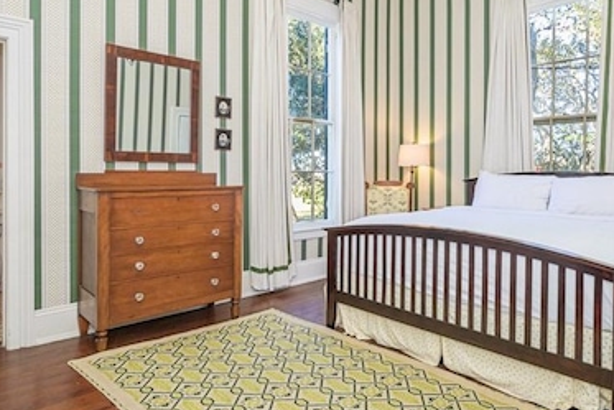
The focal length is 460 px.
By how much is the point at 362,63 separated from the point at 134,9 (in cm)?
260

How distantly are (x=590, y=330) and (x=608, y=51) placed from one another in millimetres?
2704

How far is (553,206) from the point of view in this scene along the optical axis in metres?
3.57

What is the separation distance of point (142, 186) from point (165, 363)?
4.06 feet

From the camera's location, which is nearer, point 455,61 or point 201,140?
point 201,140

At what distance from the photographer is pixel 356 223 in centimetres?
317

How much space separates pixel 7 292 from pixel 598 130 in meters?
4.49

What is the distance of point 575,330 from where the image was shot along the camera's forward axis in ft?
6.77

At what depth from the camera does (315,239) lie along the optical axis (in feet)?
15.6

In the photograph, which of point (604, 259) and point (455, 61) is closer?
point (604, 259)

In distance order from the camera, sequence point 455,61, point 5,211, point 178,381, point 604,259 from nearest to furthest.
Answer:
point 604,259, point 178,381, point 5,211, point 455,61

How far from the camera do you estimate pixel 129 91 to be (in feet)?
11.1

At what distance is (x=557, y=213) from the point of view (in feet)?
11.4

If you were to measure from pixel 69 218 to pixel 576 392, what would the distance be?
3112 mm

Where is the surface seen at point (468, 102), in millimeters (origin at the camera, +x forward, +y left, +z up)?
(4626, -1672, 1064)

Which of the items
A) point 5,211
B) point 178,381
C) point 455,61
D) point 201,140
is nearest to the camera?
point 178,381

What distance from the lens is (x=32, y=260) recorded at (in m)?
3.04

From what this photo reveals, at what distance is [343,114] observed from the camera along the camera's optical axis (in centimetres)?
484

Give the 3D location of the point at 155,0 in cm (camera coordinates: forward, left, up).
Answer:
(346, 116, 157)

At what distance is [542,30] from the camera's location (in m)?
4.12

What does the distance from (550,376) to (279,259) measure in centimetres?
251

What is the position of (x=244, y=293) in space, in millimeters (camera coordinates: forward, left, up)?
(4093, 534, -754)

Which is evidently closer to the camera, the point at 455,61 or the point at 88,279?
the point at 88,279
